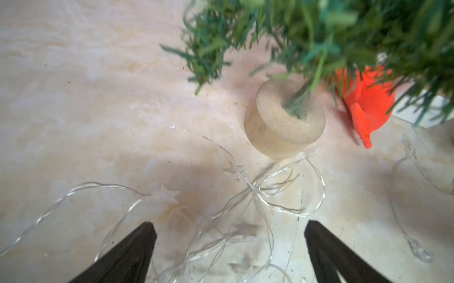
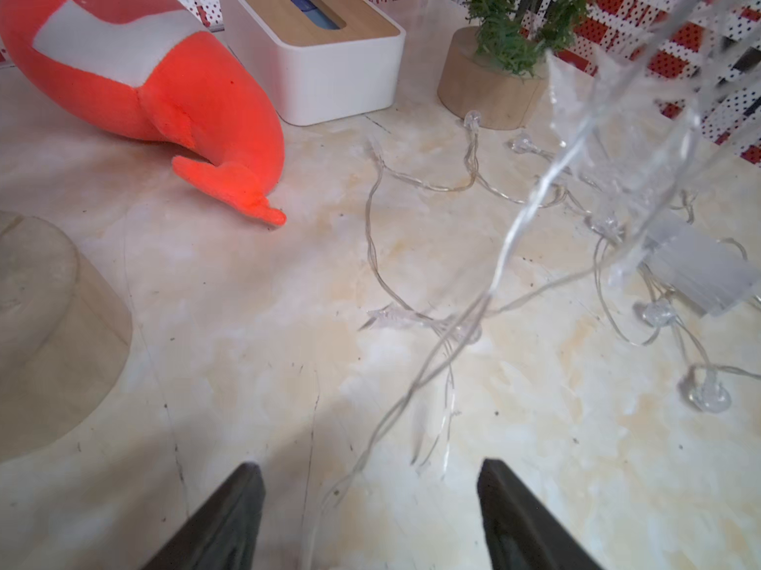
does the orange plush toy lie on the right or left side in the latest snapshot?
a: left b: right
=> a
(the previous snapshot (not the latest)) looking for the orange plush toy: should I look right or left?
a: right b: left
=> a
